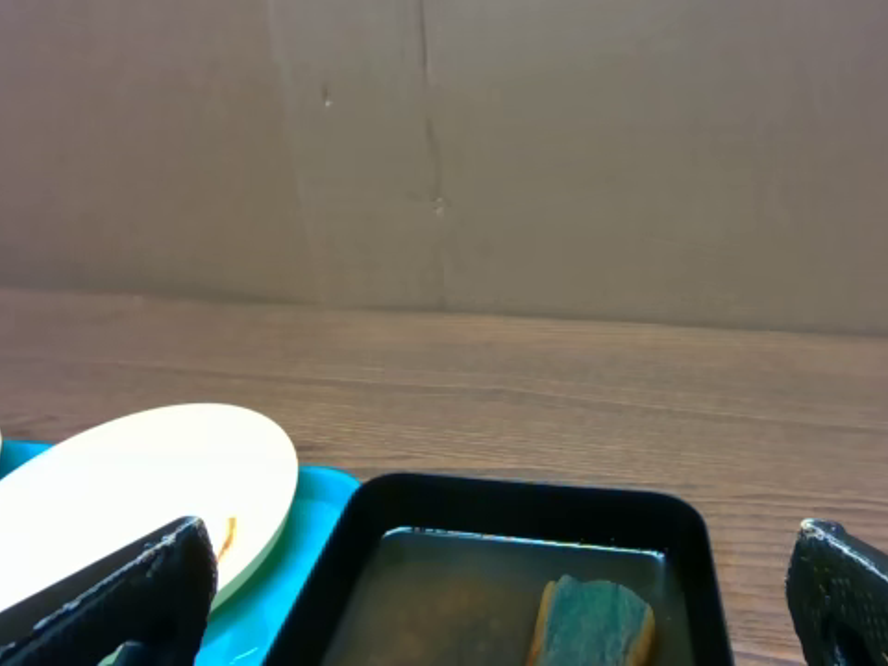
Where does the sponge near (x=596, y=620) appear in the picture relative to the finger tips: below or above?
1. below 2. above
1.
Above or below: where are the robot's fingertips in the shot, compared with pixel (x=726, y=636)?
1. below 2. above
2.
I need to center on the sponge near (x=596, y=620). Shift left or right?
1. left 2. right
2.
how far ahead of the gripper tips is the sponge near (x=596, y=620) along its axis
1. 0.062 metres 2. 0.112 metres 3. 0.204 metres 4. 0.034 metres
2.
